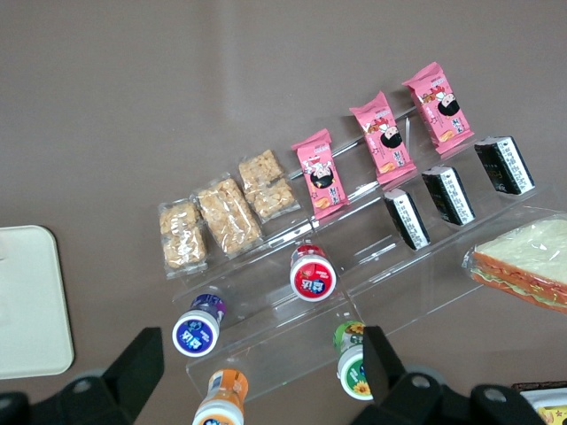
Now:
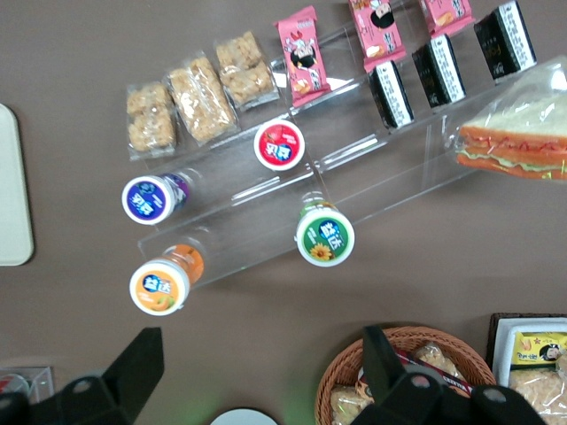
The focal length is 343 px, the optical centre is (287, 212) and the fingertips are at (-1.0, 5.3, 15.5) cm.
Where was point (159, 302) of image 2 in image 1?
out of view
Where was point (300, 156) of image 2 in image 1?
[333, 287]
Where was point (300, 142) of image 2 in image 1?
[332, 275]
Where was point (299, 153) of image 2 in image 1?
[331, 286]
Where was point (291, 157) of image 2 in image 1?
[325, 289]
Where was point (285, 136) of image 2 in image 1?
[318, 272]
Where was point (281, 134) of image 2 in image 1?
[314, 270]
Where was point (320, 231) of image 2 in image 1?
[361, 370]
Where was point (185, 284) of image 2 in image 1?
[240, 421]
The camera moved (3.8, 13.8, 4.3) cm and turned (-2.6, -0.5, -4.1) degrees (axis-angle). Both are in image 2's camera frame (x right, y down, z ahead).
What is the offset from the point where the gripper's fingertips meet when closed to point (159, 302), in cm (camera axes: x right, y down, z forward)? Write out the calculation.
In image 1: out of view, so can't triangulate
Depth ≈ 33.4 cm
Right of the camera = (x - centre x) * depth / focal length = (159 - 287) * 33.4 / 343 = -12.5 cm
Down from the camera = (y - centre y) * depth / focal length = (302 - 212) * 33.4 / 343 = 8.8 cm
Offset = (right, down, depth) - fingertips = (-12.5, 8.8, 33.4) - (-1.0, 5.3, 15.5) = (-11.5, 3.5, 17.9) cm
Would closing now pinch that exact spot? no
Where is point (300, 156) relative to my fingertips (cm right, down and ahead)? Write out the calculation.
In image 1: (333, 287)
Lens distortion: small
Corrected for the turn = (333, 287) rotated by (2.6, 0.5, 4.1) degrees = (331, 274)
Shift in y = 274 - 156 = 118 px
Pixels from centre = 274 - 212 = 62 px
Depth = (focal length * move down - pixels from centre * move ahead) / shift = (343 * 13.8 - 62 * 4.3) / 118 = (4733.4 - 266.6) / 118 = 4466.8 / 118 = 37.9 cm
Right of the camera = (x - centre x) * depth / focal length = (300 - 287) * 37.9 / 343 = 1.4 cm
Down from the camera = (y - centre y) * depth / focal length = (156 - 212) * 37.9 / 343 = -6.2 cm
Offset = (right, down, depth) - fingertips = (1.4, -6.2, 37.9) - (-1.0, 5.3, 15.5) = (2.4, -11.5, 22.4) cm
Would closing now pinch that exact spot? no
